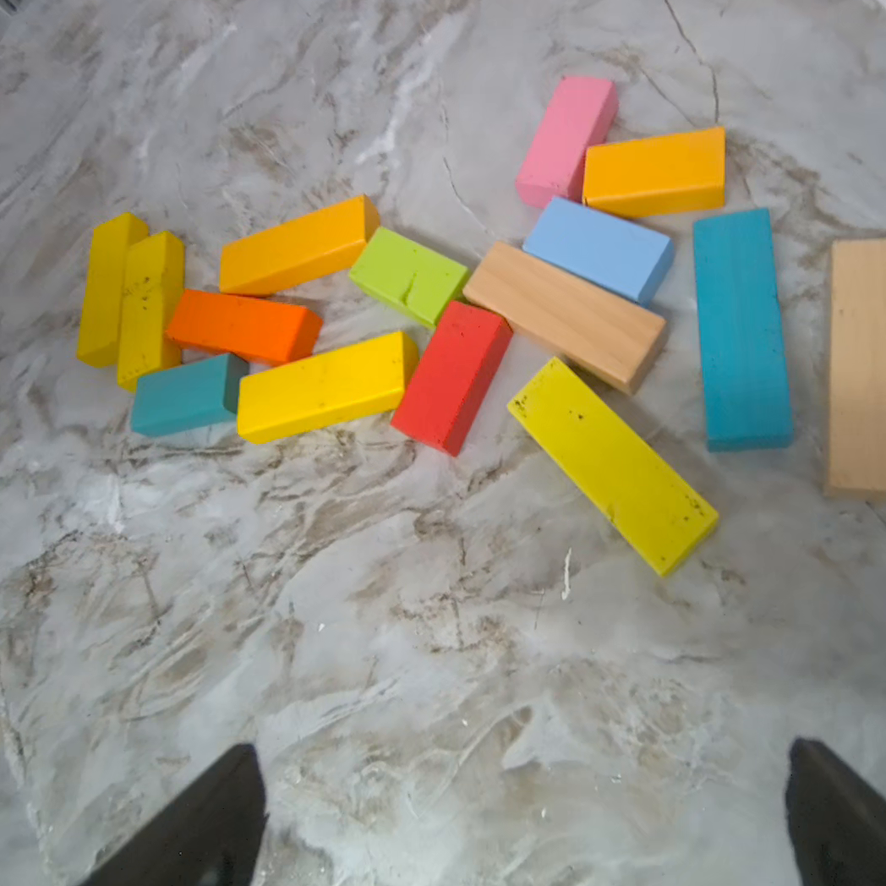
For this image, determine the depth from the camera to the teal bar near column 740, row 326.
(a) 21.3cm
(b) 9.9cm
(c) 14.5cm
a
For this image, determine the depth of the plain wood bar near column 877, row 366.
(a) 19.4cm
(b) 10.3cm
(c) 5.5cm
a
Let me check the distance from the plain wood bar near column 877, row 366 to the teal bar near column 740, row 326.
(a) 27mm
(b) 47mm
b
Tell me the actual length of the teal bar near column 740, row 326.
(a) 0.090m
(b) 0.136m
a
